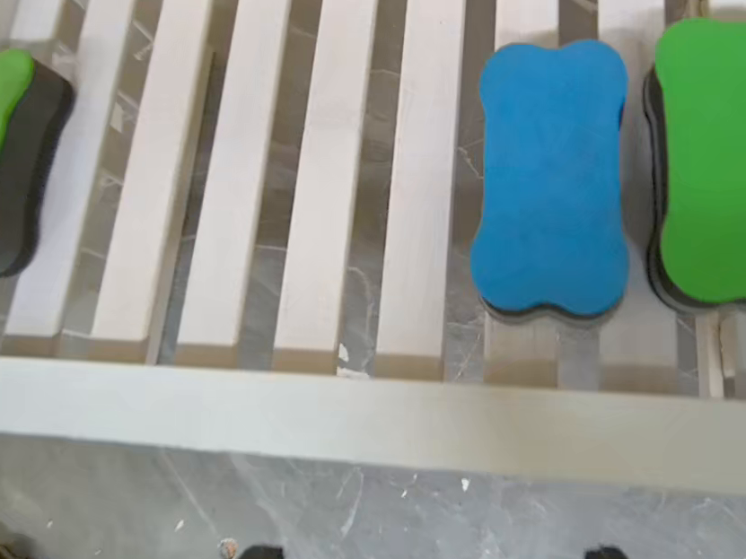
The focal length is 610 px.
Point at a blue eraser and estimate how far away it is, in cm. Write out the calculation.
Location: (552, 179)
Edge pixels: (548, 48), (548, 310)
Apparent size = 310 − 48 = 262 px
Real size ≈ 6.9 cm
Depth = focal length × real size ÷ apparent size = 610 × 6.9 ÷ 262 = 16.1 cm
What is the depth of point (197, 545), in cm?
29.9
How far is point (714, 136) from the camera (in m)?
0.151
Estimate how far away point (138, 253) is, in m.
0.197
